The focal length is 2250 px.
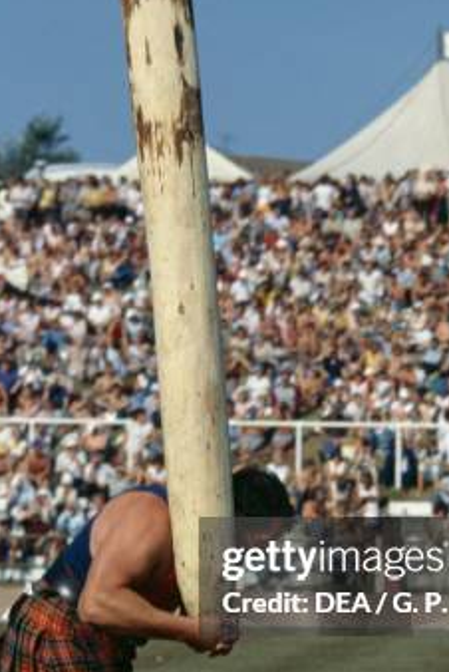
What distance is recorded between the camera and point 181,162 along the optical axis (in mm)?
5427

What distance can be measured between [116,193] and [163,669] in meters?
19.4

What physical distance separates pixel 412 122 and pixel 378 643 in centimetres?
2007

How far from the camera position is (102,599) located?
18.1 ft

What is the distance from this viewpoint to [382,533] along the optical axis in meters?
22.6

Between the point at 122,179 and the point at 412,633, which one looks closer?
the point at 412,633

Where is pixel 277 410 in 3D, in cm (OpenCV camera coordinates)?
(65, 92, 2781)

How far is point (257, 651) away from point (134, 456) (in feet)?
29.4

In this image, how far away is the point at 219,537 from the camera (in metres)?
5.44

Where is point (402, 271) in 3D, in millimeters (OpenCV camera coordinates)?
(2415, -878, 30555)

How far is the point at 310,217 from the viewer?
107 feet

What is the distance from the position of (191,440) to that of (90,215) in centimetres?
2812

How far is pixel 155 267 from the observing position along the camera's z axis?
5460 mm

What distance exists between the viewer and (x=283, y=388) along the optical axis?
92.1 ft

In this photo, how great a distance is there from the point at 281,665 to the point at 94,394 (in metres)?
13.3

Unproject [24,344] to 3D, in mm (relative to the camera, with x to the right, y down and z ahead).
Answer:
(-2632, 119, 29795)

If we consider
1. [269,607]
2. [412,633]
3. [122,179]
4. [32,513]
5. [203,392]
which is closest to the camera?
[203,392]

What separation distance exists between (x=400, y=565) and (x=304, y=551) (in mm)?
7435

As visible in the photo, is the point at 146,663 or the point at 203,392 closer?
the point at 203,392

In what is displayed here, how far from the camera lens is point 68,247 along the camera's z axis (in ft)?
106

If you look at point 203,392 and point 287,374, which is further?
point 287,374

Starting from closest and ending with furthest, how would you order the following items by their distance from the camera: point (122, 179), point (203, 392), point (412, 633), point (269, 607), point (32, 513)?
point (203, 392) < point (269, 607) < point (412, 633) < point (32, 513) < point (122, 179)

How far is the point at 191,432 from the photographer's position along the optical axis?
5.40m
